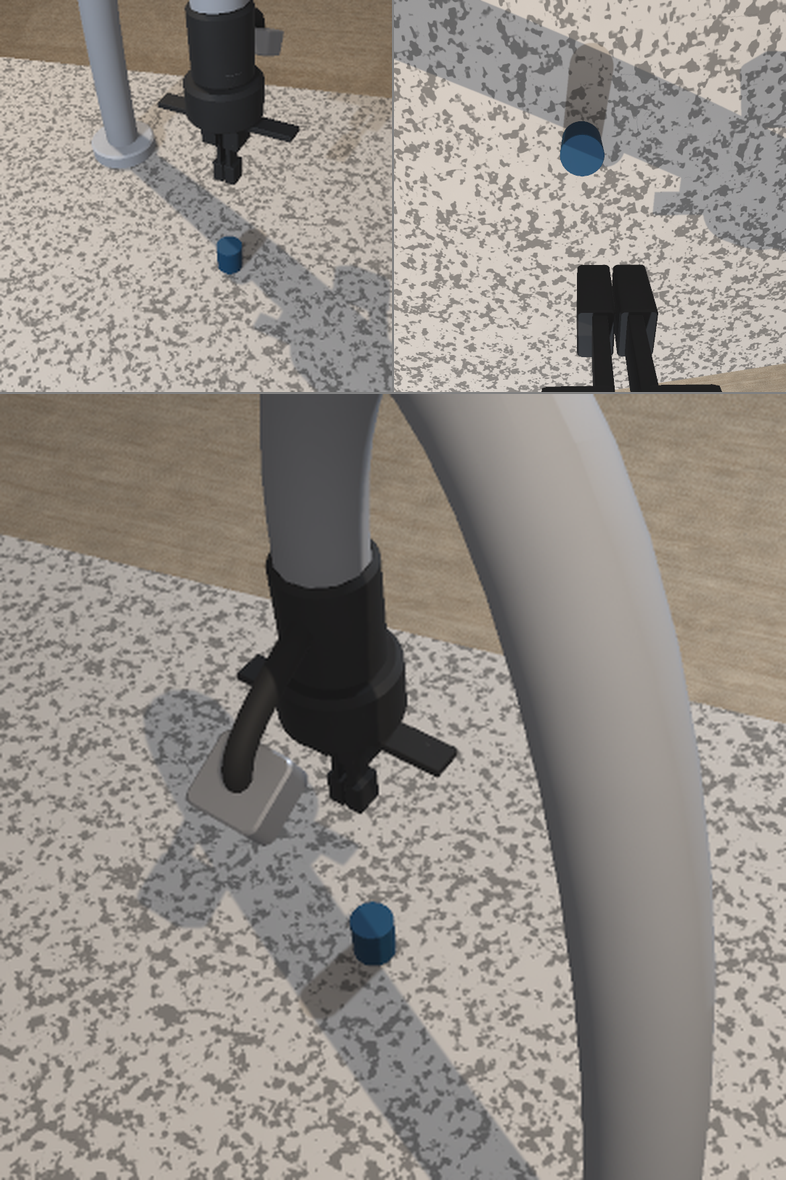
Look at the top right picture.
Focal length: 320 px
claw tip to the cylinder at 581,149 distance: 11.2 centimetres
